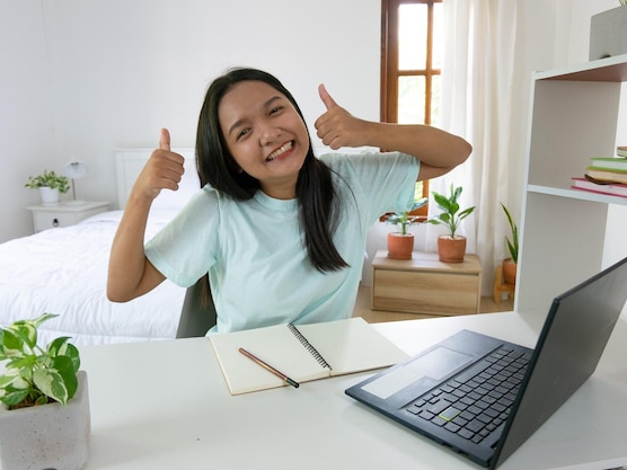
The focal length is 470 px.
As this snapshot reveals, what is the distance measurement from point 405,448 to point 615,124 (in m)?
0.98

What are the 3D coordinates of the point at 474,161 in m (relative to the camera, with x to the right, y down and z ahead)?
(1.11, -0.51, 3.27)

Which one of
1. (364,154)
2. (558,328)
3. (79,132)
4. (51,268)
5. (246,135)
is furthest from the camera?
(79,132)

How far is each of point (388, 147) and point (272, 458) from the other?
796 mm

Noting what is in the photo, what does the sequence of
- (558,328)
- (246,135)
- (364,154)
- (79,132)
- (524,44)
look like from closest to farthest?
1. (558,328)
2. (246,135)
3. (364,154)
4. (524,44)
5. (79,132)

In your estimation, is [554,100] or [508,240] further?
[508,240]

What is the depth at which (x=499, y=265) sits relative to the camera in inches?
131

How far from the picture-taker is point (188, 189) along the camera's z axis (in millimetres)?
3595

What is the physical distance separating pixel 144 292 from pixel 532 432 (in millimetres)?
778

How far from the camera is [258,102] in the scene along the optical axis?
1040 mm

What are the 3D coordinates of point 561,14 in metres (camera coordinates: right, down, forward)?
(1.62, -1.45, 3.12)

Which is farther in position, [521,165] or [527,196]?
[521,165]

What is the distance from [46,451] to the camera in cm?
57

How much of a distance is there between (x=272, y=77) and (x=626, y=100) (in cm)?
210

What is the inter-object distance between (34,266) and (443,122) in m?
2.63

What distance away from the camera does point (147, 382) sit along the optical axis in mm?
794

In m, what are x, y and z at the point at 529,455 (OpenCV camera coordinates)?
(0.28, 0.28, 0.61)

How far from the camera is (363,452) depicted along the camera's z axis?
61 centimetres

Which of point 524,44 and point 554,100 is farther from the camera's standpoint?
point 524,44

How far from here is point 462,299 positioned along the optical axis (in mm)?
3042

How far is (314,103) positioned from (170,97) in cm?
118

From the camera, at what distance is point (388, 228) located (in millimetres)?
3641

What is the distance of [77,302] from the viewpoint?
70.5 inches
